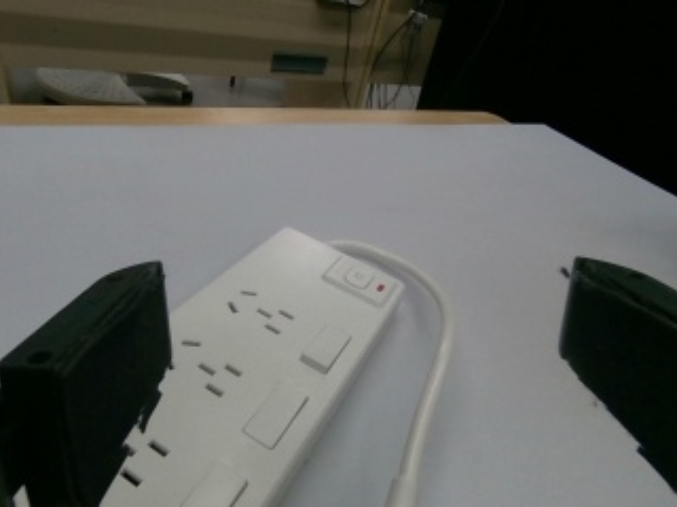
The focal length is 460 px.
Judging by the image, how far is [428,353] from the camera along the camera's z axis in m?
0.266

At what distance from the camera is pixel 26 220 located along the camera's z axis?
27.7 centimetres

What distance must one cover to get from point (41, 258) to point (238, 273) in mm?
117

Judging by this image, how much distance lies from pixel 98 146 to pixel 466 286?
1.021 ft

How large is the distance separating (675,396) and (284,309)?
0.179 metres

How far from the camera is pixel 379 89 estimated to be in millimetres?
1862

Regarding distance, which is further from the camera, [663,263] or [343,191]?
[663,263]

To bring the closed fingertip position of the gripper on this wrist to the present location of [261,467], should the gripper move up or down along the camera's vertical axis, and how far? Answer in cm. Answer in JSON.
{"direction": "down", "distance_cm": 7.0}

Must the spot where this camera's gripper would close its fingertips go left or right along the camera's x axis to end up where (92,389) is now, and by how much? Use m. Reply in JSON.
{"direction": "left", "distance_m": 0.040}

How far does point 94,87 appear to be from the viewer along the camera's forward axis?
171.5 cm

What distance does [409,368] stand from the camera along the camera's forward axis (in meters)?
0.254

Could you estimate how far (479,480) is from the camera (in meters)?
0.209

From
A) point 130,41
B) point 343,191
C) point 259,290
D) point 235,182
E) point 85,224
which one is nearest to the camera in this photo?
point 259,290

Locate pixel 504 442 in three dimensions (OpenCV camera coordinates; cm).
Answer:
(8.1, 9.3, 22.9)

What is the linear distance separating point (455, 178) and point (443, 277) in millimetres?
183

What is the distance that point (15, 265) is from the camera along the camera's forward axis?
246 millimetres

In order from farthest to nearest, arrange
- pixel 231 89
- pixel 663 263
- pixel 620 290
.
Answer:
pixel 231 89 → pixel 663 263 → pixel 620 290

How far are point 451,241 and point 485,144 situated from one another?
273 millimetres

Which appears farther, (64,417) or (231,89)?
(231,89)

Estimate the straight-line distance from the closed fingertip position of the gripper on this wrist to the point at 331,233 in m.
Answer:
0.232

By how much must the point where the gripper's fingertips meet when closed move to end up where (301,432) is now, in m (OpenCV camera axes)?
(-0.019, 0.063, 0.067)

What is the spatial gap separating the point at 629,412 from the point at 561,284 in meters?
0.308

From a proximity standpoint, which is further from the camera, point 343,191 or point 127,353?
point 343,191

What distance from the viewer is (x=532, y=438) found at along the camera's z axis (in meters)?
0.235

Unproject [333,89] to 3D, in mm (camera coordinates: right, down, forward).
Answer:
(-24, -654, 1832)

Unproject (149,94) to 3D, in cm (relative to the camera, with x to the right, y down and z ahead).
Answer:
(-82.4, -69.5, 195.0)

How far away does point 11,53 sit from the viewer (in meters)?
1.182
